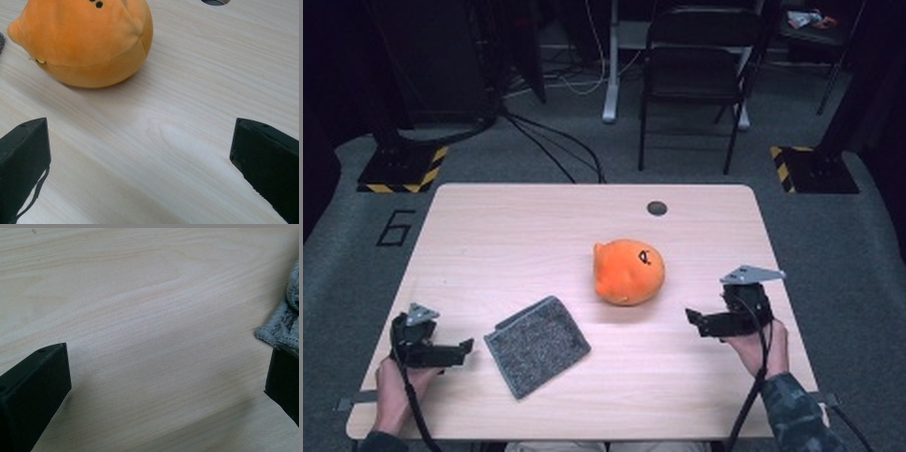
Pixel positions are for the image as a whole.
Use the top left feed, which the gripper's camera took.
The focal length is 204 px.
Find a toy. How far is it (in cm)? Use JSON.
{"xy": [85, 39], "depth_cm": 17.6}
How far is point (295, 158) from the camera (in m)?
0.06
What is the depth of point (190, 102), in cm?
23.1
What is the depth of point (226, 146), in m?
0.20
